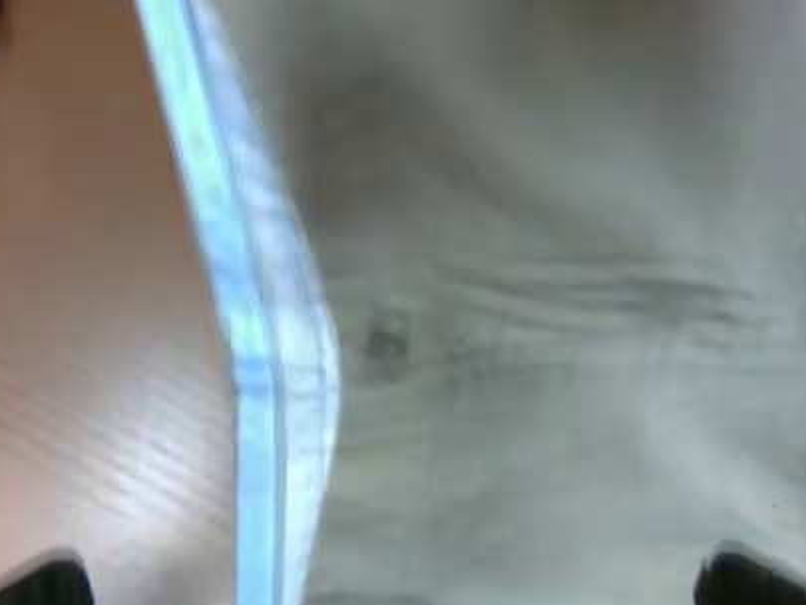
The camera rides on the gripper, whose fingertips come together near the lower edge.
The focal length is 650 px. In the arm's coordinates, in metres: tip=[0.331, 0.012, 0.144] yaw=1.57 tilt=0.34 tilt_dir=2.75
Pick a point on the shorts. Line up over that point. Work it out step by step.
Shorts: pixel (609, 337)
Going straight down, the gripper lands at: (338, 388)
Error right in the picture ≈ 0.107 m
Error up in the picture ≈ 0.020 m
Picture right, in the arm's axes = (cos(yaw), sin(yaw)) = (cos(1.57), sin(1.57)) = (0.001, 1.000)
Picture up, in the arm's axes = (-sin(yaw), cos(yaw)) = (-1.000, 0.001)
Move = error right · picture right + error up · picture up = 0.107 · (0.001, 1.000) + 0.020 · (-1.000, 0.001) = (-0.020, 0.107) m
Goal = tip + move = (0.331, 0.012) + (-0.020, 0.107) = (0.311, 0.119) m
Distance to move = √((-0.020)² + 0.107²) = 0.109 m
Lined up before the move (within 0.02 m)? 0.109 ≥ 0.02, so no
